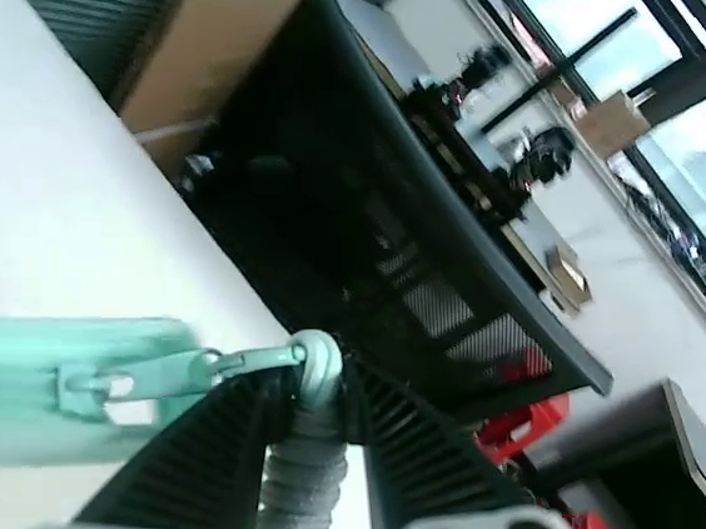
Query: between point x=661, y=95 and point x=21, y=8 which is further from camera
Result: point x=661, y=95
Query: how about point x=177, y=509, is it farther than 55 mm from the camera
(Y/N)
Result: Y
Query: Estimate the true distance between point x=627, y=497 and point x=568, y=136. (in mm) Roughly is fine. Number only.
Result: 1662
